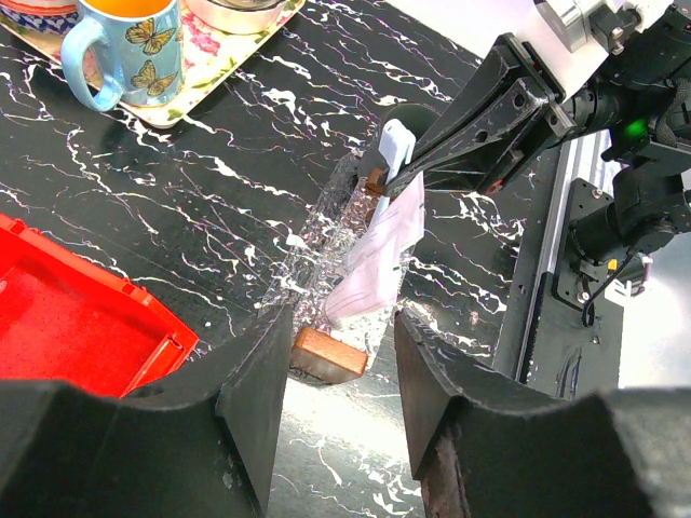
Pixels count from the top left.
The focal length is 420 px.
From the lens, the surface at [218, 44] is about 502mm away.
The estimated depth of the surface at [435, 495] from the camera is 83mm.
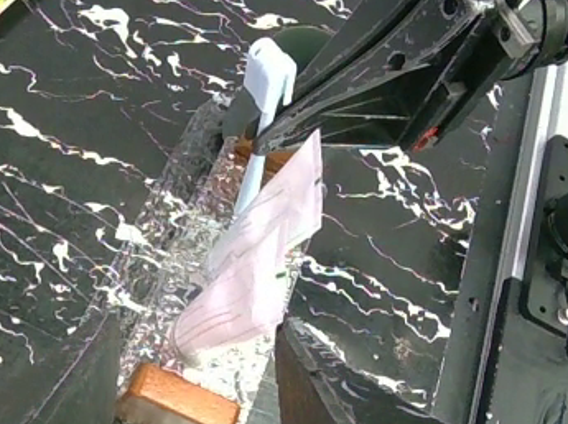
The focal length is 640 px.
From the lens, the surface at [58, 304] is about 400mm away.
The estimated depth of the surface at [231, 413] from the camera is 330mm.
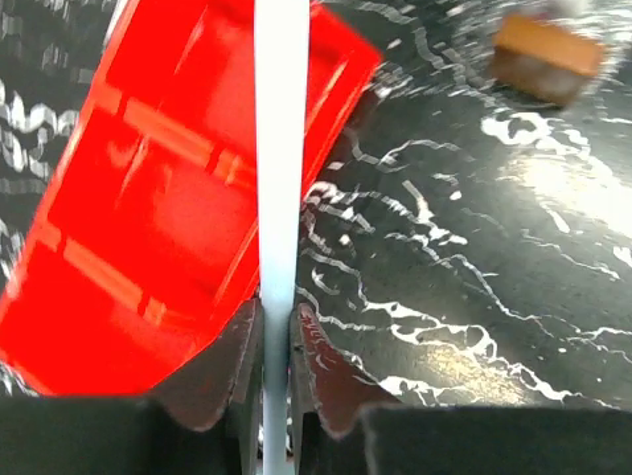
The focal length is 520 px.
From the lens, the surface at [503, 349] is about 385mm away.
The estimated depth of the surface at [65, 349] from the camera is 459mm.
